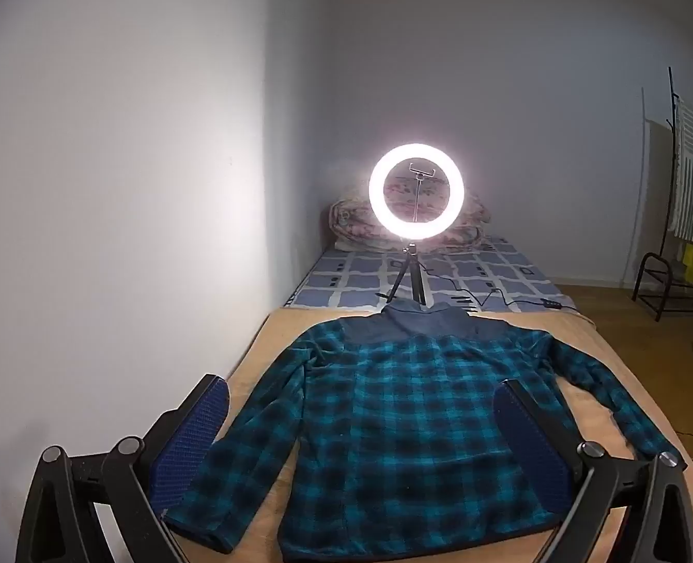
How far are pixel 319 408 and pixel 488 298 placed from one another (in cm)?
70.2

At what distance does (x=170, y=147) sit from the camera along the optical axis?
409mm

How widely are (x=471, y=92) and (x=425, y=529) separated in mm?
1937

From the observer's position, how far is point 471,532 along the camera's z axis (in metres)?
0.30

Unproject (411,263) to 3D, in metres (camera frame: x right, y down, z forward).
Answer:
(0.182, -0.052, 0.886)

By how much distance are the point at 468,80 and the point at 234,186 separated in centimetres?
156.6

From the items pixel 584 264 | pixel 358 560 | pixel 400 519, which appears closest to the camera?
pixel 358 560

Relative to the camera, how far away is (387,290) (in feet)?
3.48

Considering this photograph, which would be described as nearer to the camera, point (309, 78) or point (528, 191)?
point (309, 78)

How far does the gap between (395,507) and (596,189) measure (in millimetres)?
2176

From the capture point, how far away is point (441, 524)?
12.60 inches

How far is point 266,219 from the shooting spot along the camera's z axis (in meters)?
0.83

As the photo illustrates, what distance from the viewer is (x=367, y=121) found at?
1.65 m

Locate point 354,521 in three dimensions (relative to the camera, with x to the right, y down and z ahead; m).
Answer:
(0.008, 0.319, 0.335)

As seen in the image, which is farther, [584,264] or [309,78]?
[584,264]

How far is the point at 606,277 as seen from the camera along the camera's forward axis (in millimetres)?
1746

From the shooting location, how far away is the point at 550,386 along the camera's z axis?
537 millimetres

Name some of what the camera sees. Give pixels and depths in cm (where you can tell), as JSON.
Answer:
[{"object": "bed", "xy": [593, 415], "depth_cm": 44.4}, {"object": "lit ring light", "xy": [417, 194]}]
